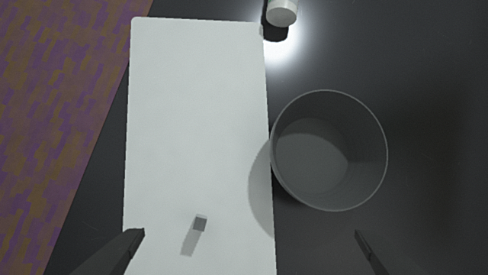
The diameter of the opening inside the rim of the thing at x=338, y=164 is 174 mm.
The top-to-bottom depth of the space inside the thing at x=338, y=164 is 71 mm.
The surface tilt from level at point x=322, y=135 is 0 deg.
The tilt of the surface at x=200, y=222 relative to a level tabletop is 0 deg.
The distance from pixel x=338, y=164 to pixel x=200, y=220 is 249 mm.
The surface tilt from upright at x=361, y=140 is 22 deg.
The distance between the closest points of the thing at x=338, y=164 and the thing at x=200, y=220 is 113 mm.
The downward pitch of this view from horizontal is 76 deg.
